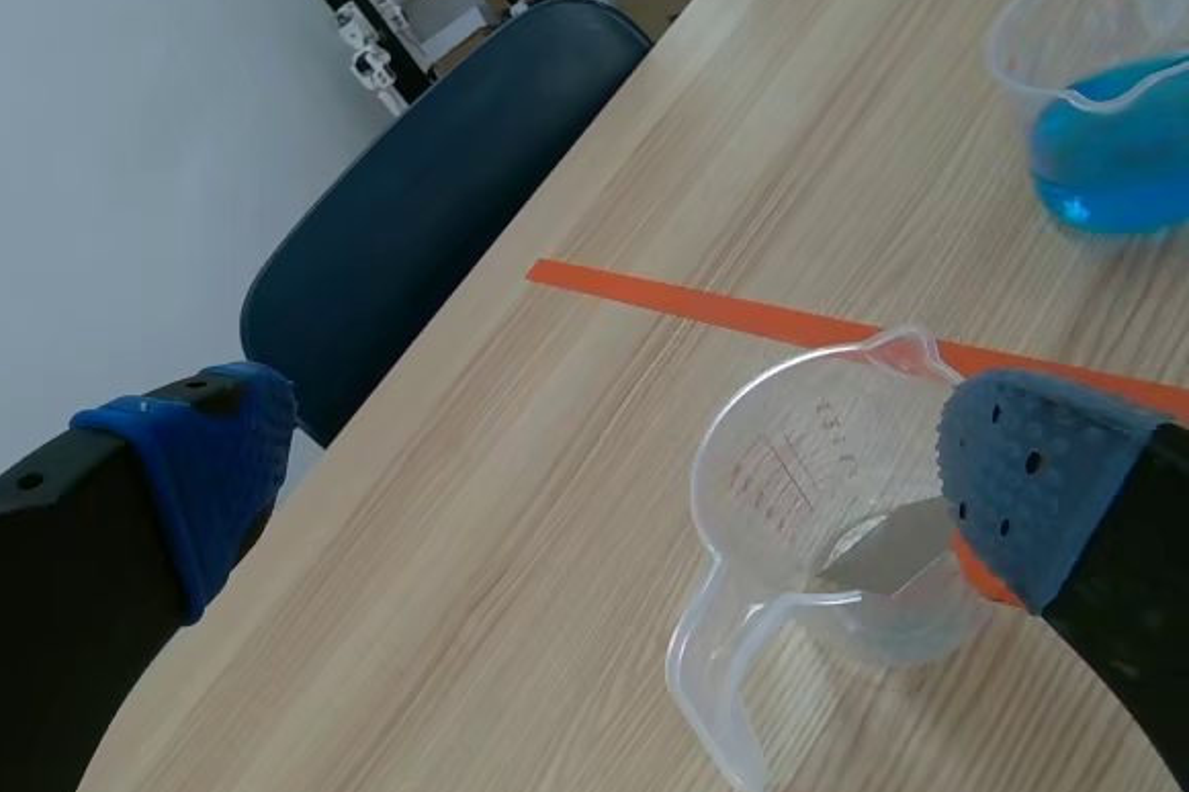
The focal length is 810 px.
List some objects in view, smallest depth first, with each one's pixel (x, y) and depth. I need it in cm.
- orange tape strip: [799, 328], 40.3 cm
- cardboard box: [436, 48], 222.4 cm

